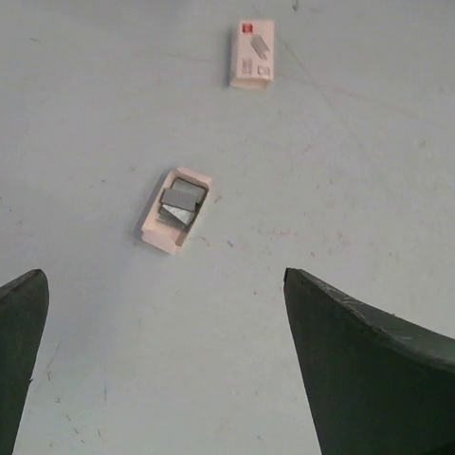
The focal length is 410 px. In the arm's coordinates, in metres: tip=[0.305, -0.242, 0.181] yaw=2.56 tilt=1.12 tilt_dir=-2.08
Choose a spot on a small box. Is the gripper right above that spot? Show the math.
Small box: pixel (252, 38)
Where the gripper would land: (202, 301)
Offset right in the picture: about 0.048 m
Offset up in the picture: about 0.211 m
Picture right, in the arm's axes = (cos(yaw), sin(yaw)) = (cos(2.56), sin(2.56)) = (-0.836, 0.549)
Picture up, in the arm's axes = (-sin(yaw), cos(yaw)) = (-0.549, -0.836)
Move = offset right * picture right + offset up * picture up = 0.048 * (-0.836, 0.549) + 0.211 * (-0.549, -0.836) = (-0.156, -0.150) m
Goal = tip + move = (0.305, -0.242) + (-0.156, -0.150) = (0.149, -0.392) m
Length of the move = sqrt((-0.156)^2 + (-0.150)^2) = 0.216 m
Lined up (within 0.02 m)? 0.216 >= 0.02, so no
